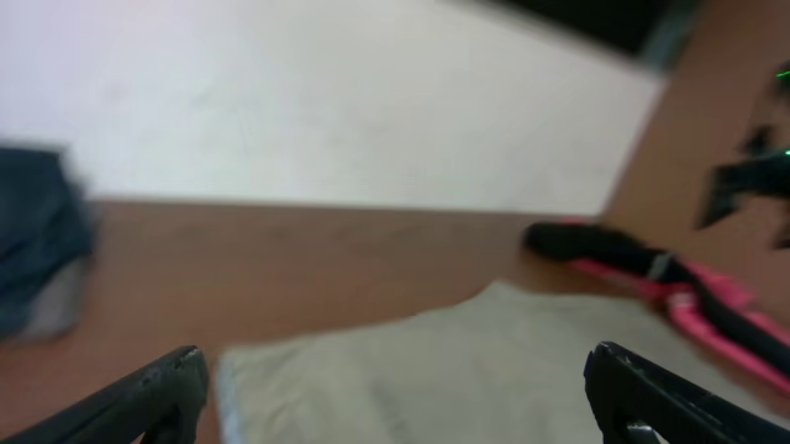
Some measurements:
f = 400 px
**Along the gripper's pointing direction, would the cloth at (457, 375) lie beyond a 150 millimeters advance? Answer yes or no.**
Yes.

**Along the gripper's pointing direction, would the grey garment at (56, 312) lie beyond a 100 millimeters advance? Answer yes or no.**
Yes.

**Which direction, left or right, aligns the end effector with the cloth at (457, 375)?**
right

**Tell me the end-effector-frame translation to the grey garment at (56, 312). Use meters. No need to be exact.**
left: 0.27, down: 0.13, forward: 0.18

